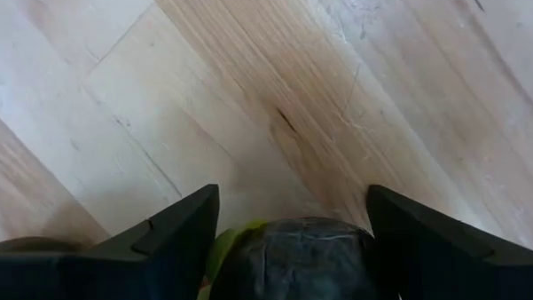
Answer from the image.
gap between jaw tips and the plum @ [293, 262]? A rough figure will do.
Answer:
The gap is 0.04m.
